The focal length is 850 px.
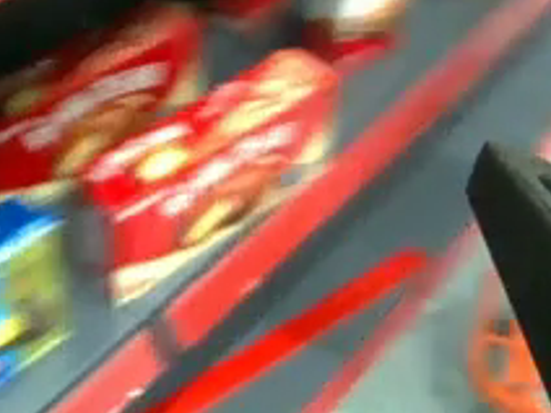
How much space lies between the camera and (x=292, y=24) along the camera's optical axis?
3.204ft

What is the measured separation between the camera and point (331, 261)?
4.151ft

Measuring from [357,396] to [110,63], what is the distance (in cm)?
67.8

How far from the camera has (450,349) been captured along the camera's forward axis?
4.331 ft

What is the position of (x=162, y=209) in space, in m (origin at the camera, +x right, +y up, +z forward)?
(-0.088, -0.002, 0.653)

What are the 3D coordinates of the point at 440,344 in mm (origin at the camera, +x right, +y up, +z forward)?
(221, -198, 1318)

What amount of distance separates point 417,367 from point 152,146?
0.736 metres

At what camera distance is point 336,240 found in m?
1.290

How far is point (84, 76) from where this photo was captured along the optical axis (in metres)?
0.706

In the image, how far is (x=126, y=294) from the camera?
68.2 cm

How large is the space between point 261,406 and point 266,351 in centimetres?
8.0

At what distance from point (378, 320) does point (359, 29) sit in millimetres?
453

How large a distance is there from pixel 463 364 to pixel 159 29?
75.7cm

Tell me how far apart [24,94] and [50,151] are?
5.7 centimetres

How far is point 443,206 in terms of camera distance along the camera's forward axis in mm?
1367

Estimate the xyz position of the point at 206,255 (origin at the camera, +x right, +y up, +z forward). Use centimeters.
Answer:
(-6.1, -4.2, 73.2)

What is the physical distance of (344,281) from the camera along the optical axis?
124.3cm

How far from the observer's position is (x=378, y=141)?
0.898 m
